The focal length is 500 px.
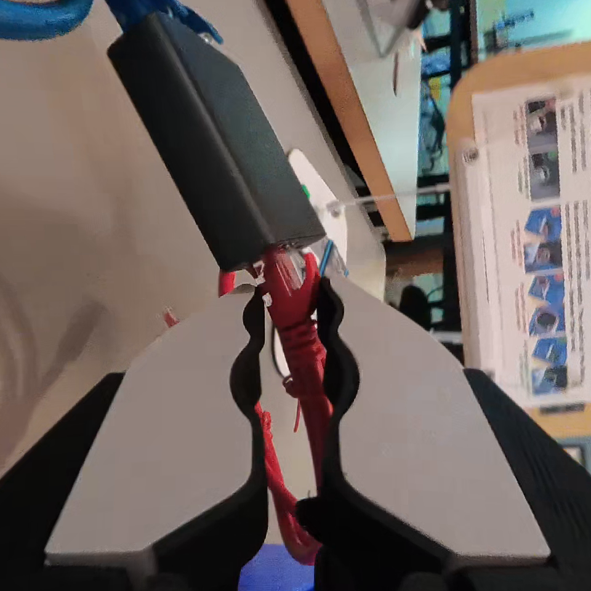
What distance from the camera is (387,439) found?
7.9cm

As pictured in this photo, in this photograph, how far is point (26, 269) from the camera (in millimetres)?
220

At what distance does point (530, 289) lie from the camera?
1.428 feet

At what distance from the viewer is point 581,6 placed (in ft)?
14.880

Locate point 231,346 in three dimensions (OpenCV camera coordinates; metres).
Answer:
(-0.013, 0.011, 0.100)

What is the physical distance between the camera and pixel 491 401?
0.087 m

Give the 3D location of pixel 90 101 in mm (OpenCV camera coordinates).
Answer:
(-106, -99, 263)

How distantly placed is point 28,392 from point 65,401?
0.020m

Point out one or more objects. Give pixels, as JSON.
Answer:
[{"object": "red ethernet cord", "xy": [307, 366]}]

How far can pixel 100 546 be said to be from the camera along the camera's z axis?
0.063 meters

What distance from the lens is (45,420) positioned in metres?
0.221

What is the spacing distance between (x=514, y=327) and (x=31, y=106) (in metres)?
0.397

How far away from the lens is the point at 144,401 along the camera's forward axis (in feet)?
0.285
